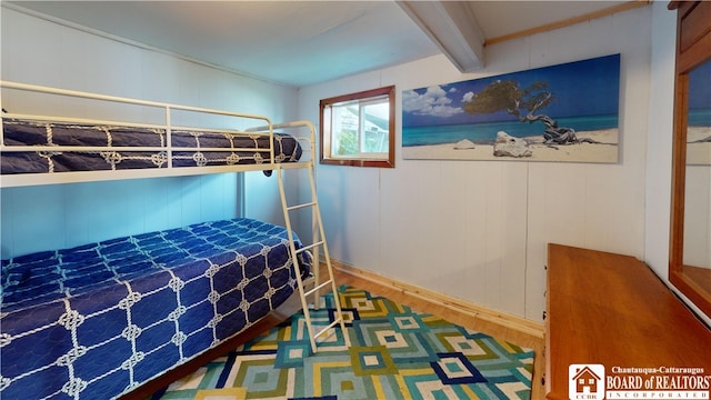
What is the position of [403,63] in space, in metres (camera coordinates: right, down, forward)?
(0.46, -1.31, 2.86)

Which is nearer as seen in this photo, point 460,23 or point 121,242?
point 460,23

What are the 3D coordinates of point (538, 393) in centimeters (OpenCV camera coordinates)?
(103, 110, 168)

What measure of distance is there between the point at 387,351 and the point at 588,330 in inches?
52.1

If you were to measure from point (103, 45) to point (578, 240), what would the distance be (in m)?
3.79

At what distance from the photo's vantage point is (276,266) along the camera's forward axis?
2.29 meters

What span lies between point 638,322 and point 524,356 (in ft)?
3.56

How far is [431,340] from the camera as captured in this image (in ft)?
7.19

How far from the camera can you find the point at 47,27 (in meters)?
2.04

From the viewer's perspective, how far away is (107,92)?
2.31 meters

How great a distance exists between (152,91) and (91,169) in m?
1.50

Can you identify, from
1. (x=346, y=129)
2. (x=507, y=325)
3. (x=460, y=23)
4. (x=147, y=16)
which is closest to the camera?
(x=460, y=23)

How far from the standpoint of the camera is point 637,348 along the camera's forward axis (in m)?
0.95

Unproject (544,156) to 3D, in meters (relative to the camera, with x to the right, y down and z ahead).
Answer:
(1.36, -0.32, 2.14)

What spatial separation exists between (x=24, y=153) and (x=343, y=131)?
2.71 metres

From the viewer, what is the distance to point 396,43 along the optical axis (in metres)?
2.41

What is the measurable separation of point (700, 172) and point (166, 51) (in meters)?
3.56

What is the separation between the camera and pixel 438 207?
8.98 ft

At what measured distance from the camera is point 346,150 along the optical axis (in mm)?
3561

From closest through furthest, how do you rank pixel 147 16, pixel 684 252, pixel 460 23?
pixel 684 252, pixel 460 23, pixel 147 16

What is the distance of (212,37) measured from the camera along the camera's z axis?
91.4 inches

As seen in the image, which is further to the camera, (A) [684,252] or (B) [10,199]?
(B) [10,199]

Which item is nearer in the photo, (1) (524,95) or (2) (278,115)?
(1) (524,95)
